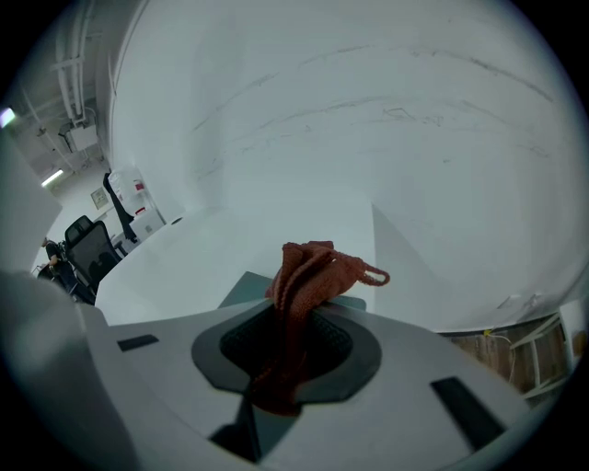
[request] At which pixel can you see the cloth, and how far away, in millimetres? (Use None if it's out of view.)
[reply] (309, 281), 91mm
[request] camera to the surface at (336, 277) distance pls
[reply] Approximately 88mm.
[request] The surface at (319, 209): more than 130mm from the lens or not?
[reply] Yes.
